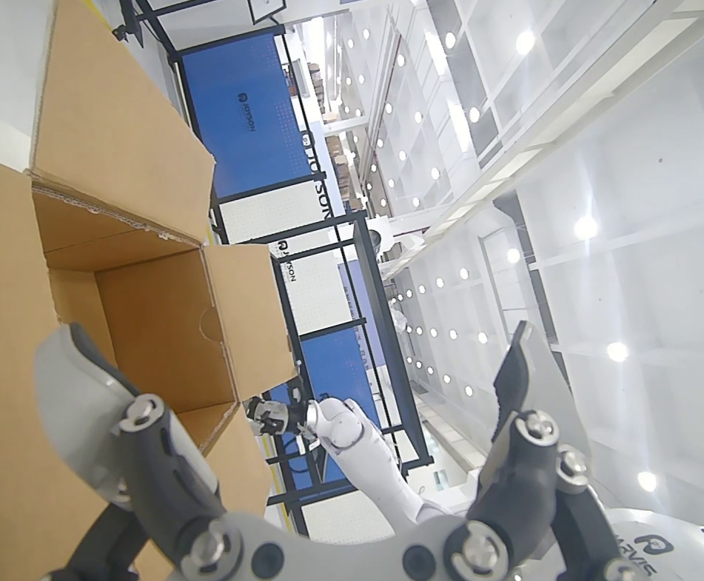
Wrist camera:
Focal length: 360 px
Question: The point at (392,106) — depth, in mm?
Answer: Around 6060 mm.

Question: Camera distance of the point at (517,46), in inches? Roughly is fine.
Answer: Around 177 in.

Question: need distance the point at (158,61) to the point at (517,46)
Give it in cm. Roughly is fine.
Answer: Around 417 cm.

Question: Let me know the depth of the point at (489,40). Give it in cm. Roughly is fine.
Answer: Around 475 cm.

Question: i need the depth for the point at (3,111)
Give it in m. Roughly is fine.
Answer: Around 1.13 m.

